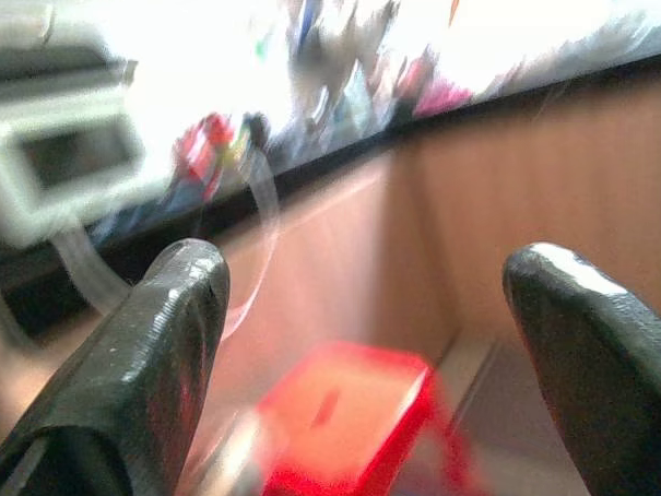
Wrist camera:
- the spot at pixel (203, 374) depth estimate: 3 in.
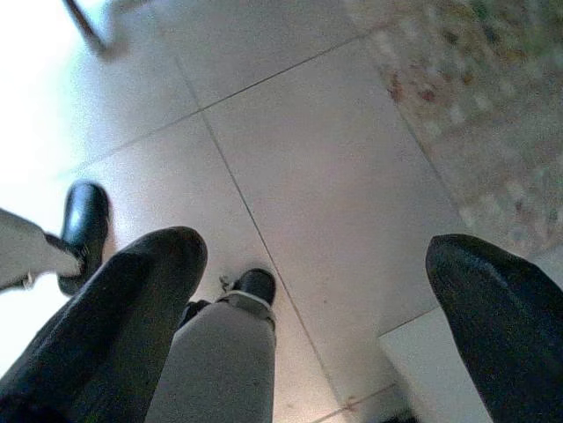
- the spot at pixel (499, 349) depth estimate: 3 in.
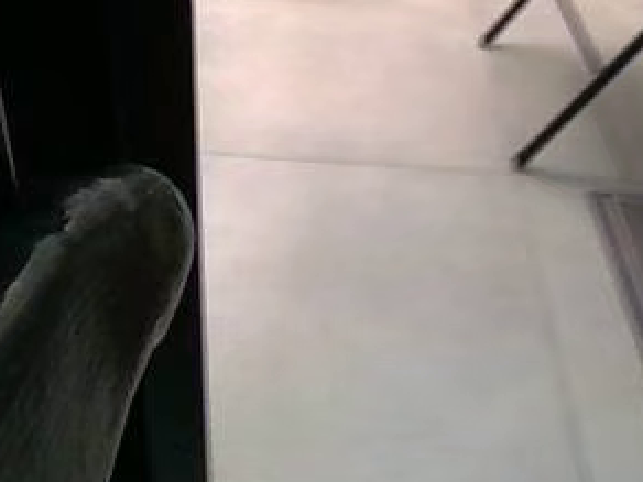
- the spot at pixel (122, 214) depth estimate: 3 in.
